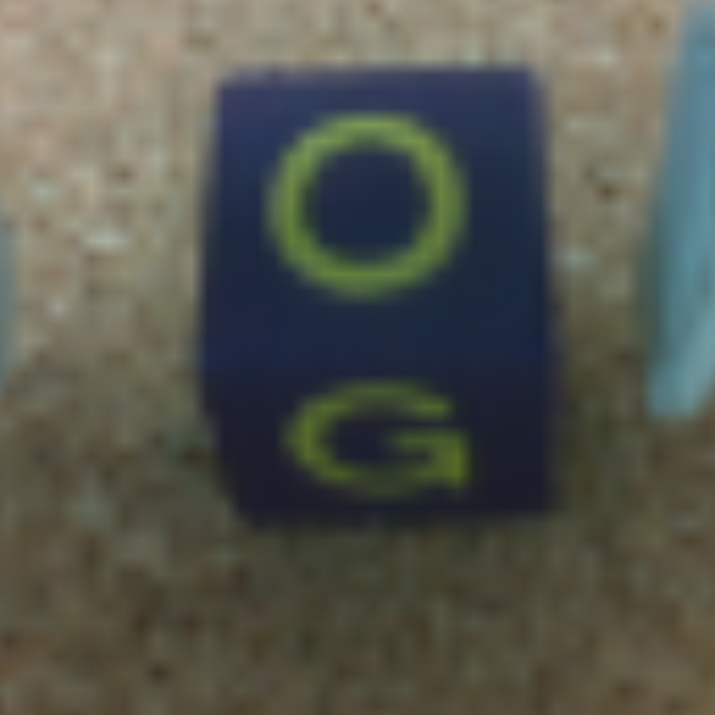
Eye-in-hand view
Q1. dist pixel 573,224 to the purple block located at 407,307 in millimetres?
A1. They're about 45 millimeters apart.

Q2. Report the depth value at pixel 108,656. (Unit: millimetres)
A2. Roughly 184 millimeters from the viewpoint.

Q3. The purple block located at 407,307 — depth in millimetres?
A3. Close to 167 millimeters.

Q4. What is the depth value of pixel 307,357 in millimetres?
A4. 167 millimeters, roughly.

